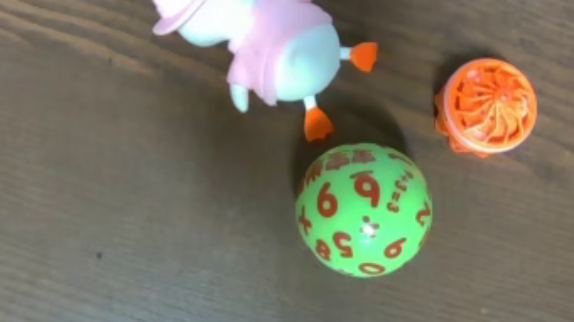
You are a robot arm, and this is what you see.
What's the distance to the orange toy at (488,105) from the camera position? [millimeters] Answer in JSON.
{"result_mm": 294}
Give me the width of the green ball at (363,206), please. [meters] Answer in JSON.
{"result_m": 0.063}
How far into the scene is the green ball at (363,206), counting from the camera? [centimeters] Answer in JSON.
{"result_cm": 24.3}
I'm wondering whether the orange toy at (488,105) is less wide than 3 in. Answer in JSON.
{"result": true}
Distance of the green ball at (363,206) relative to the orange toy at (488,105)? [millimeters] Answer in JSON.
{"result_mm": 106}
